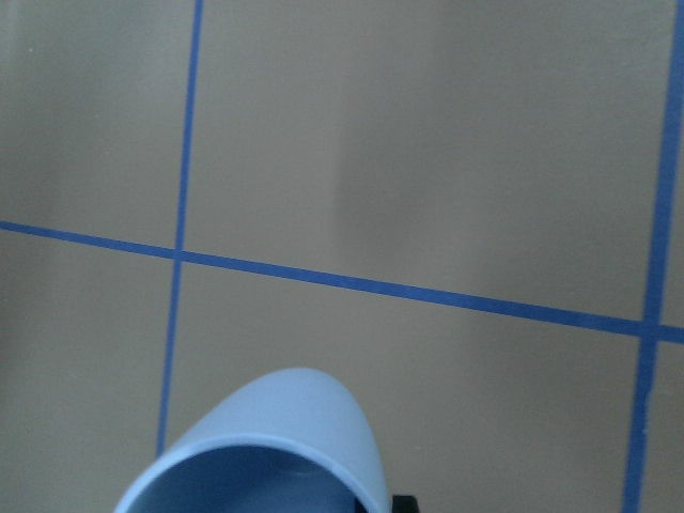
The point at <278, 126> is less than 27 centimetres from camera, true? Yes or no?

No

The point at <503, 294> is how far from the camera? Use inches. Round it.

14 inches

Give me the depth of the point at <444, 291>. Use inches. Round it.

15 inches

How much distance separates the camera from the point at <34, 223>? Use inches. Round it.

23 inches

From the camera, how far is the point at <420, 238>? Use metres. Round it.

0.39 metres

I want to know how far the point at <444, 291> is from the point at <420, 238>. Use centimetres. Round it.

4 centimetres

